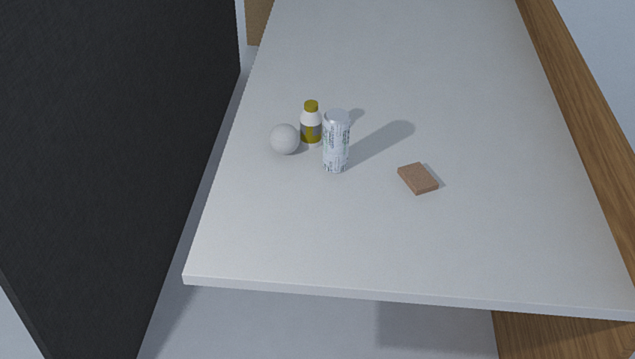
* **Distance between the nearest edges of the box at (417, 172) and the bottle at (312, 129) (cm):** 18.3
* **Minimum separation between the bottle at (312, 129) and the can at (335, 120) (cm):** 4.5
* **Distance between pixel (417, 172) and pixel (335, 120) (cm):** 21.1
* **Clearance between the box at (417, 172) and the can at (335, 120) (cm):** 10.5
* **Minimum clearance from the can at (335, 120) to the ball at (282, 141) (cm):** 5.9
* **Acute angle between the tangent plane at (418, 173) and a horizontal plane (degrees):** 0
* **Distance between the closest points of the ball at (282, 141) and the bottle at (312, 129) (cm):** 0.8
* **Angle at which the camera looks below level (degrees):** 42
